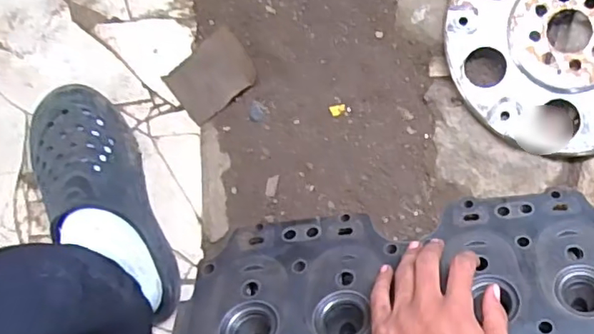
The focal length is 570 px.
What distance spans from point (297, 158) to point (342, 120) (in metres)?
0.067

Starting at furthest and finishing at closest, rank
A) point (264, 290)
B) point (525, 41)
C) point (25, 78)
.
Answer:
point (25, 78), point (525, 41), point (264, 290)

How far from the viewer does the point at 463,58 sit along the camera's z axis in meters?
0.616

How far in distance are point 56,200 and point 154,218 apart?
0.096 meters

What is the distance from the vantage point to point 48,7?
2.443 feet

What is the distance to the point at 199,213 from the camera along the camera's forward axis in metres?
0.694

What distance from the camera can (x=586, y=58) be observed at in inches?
22.76

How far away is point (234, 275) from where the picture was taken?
1.860ft

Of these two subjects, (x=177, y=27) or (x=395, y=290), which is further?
(x=177, y=27)

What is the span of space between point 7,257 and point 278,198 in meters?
0.282

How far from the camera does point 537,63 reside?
0.591 metres

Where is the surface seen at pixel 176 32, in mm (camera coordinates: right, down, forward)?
(-133, -156, 712)

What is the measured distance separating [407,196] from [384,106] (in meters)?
0.107

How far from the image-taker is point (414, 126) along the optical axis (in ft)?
2.106

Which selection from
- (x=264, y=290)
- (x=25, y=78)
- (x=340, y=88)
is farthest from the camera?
(x=25, y=78)

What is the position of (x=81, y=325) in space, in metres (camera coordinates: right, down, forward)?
(-0.157, 0.120, 0.468)

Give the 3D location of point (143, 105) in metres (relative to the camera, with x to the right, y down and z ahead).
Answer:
(-0.172, -0.071, 0.722)

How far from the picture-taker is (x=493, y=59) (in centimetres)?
61.2

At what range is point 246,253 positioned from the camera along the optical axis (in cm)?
58.1

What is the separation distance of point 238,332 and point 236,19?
364mm

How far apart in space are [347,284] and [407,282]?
0.269 feet

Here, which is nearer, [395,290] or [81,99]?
[395,290]
